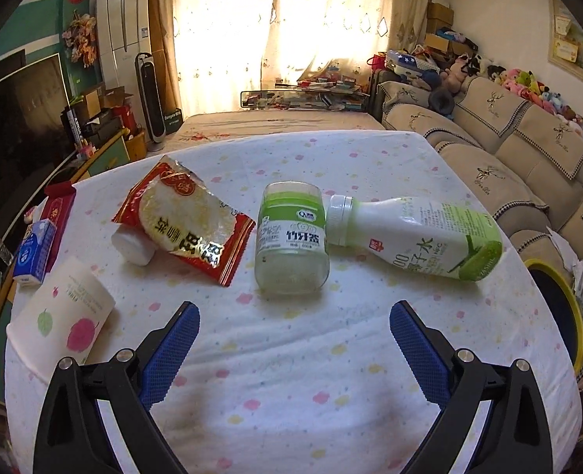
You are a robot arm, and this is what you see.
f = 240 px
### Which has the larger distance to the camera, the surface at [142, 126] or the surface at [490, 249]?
the surface at [142, 126]

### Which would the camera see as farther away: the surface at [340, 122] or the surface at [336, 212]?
the surface at [340, 122]

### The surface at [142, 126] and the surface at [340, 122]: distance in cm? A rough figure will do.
around 181 cm

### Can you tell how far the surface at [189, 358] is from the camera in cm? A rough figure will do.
around 13 cm

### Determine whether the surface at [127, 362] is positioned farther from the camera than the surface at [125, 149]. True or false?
false

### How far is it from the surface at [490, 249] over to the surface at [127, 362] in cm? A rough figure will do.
around 22 cm

